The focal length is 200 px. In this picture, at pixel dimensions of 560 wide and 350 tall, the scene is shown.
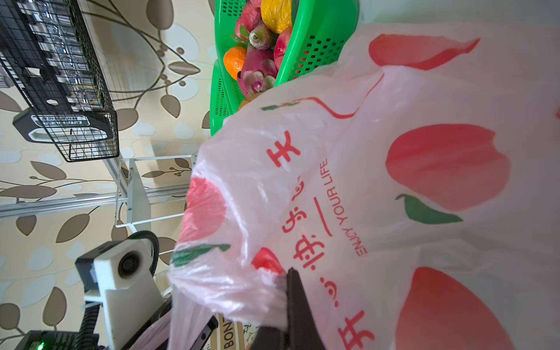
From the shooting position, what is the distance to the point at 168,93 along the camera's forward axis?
0.57 m

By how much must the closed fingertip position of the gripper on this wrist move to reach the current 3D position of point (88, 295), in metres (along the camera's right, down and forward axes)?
(-0.171, 0.051, 0.075)

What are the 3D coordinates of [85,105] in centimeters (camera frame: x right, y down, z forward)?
(-38.0, -11.4, 36.8)

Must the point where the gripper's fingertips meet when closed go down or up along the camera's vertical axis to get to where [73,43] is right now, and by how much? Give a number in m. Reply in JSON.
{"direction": "up", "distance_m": 0.223}

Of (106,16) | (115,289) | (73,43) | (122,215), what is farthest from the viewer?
(122,215)

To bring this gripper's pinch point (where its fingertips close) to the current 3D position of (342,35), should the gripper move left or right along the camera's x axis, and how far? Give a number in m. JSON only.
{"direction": "right", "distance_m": 0.062}

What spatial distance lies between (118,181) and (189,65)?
532mm

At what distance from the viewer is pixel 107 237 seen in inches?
30.54

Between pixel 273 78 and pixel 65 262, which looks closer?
pixel 273 78

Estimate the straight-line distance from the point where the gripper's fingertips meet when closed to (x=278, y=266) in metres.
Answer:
0.01

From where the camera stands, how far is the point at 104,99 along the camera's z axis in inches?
15.16

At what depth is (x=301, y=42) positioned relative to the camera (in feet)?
0.57

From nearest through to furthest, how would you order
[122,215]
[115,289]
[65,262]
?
[115,289], [65,262], [122,215]

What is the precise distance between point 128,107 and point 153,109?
61 millimetres

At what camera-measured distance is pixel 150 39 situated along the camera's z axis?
1.485 ft

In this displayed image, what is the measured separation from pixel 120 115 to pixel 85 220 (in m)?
0.51

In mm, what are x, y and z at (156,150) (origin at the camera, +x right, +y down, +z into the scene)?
(-486, -67, 724)

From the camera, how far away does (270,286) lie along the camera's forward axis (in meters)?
0.09

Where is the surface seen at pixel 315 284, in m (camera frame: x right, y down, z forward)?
(0.018, 0.069, 0.126)

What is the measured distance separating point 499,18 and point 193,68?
593 mm

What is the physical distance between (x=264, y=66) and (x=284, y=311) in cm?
31.0

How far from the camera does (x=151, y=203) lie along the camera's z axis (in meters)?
0.89

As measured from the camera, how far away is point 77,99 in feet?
1.16

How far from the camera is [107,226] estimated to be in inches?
31.33

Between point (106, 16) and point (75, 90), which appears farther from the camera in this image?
point (106, 16)

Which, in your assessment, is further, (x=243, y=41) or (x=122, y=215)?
(x=122, y=215)

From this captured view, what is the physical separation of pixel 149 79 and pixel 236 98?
0.31m
